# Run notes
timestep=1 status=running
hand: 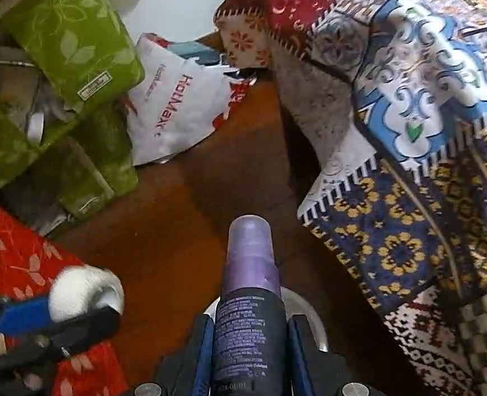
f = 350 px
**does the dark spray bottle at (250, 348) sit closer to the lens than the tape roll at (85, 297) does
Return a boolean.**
True

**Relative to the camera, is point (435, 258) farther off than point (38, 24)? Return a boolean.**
False

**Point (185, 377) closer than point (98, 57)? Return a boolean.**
True

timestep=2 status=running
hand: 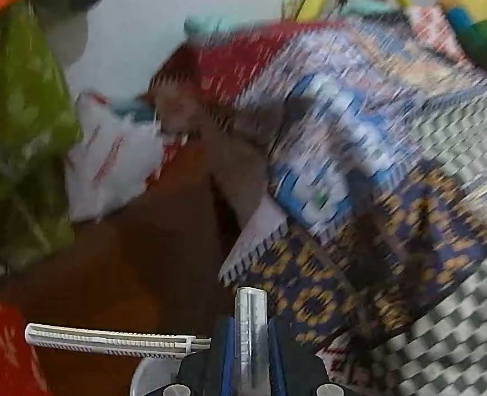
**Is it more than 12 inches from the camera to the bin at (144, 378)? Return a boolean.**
True

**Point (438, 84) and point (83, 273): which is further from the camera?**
It's point (83, 273).

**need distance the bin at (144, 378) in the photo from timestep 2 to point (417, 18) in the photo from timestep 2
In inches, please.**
33.5 inches

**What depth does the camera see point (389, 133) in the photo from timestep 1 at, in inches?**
Its depth is about 10.3 inches.

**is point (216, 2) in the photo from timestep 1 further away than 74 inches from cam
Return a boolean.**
False

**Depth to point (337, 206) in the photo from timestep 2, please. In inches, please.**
12.4 inches.

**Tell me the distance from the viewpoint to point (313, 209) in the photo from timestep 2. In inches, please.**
Somewhere near 12.5 inches.

